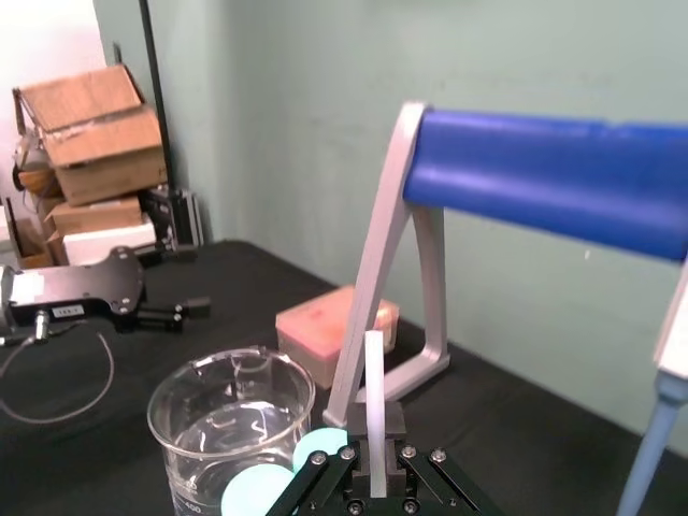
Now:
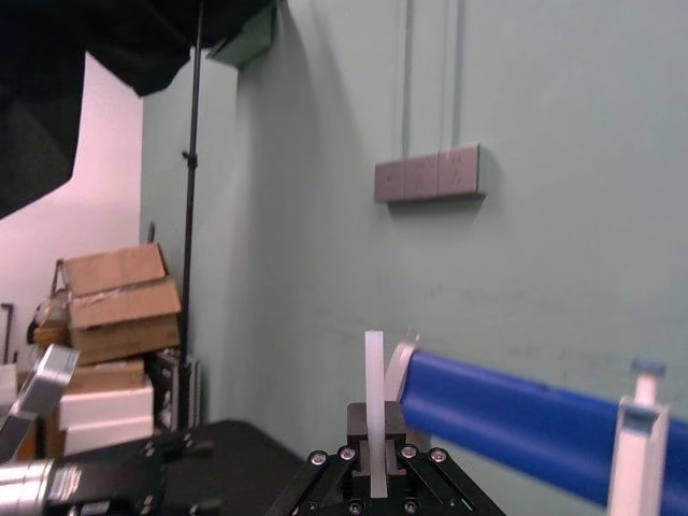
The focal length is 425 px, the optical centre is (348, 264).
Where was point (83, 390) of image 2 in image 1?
[83, 230]
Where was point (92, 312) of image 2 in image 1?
[70, 148]
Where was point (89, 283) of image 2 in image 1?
[58, 115]
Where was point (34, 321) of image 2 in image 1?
[16, 165]
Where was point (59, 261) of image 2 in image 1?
[16, 91]
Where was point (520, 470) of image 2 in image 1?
[558, 233]
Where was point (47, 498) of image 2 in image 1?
[9, 300]
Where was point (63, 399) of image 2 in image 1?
[65, 239]
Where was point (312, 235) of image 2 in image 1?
[297, 30]
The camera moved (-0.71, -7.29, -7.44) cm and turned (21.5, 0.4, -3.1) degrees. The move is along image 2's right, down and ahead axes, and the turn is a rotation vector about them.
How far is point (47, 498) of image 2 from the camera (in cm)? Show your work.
Match in image 1: (9, 300)
Lens distortion: small
Without the rotation = (9, 300) rotated by (-21.5, -0.4, 3.1) degrees = (-37, 453)
Disparity in x = -37 - 47 = -84 px
Pixels from centre = -37 - 348 = -385 px
Depth = (focal length × move right - pixels from centre × move ahead) / disparity = (425 × (-0.71) - (-385) × (-7.44)) / (-84) = (-301.75 - 2864.4) / (-84) = -3166.15 / (-84) = 37.7 cm
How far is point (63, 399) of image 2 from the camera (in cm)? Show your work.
Match in image 1: (65, 239)
Lens distortion: small
Without the rotation = (65, 239) rotated by (-21.5, -0.4, 3.1) degrees = (46, 387)
Disparity in x = 46 - 63 = -17 px
Pixels from centre = 46 - 348 = -302 px
Depth = (focal length × move right - pixels from centre × move ahead) / disparity = (425 × (-0.71) - (-302) × (-7.44)) / (-17) = (-301.75 - 2246.88) / (-17) = -2548.63 / (-17) = 149.9 cm
